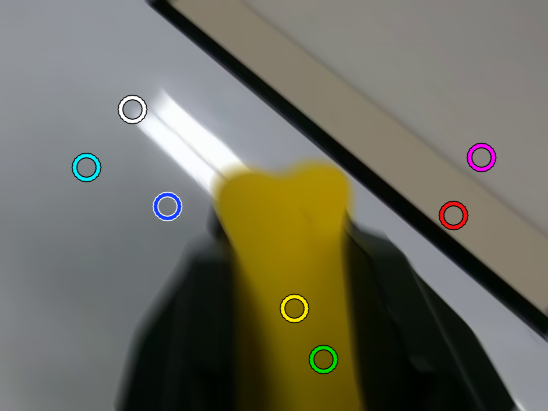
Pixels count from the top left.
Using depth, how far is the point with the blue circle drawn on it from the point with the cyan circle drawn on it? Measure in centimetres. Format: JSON {"answer_cm": 2.9}
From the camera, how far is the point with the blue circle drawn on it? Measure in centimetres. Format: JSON {"answer_cm": 12.8}
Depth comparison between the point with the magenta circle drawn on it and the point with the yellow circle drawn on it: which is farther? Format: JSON {"answer": "point with the magenta circle drawn on it"}
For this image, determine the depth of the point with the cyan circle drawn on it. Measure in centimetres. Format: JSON {"answer_cm": 13.1}
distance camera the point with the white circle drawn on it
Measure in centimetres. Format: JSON {"answer_cm": 13.6}
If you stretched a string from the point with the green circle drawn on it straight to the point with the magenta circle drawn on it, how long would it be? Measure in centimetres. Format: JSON {"answer_cm": 9.0}
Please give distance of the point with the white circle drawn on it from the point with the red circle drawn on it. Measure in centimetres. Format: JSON {"answer_cm": 10.2}
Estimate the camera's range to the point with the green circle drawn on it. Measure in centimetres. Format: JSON {"answer_cm": 8.5}
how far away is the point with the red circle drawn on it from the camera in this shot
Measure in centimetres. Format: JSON {"answer_cm": 12.9}
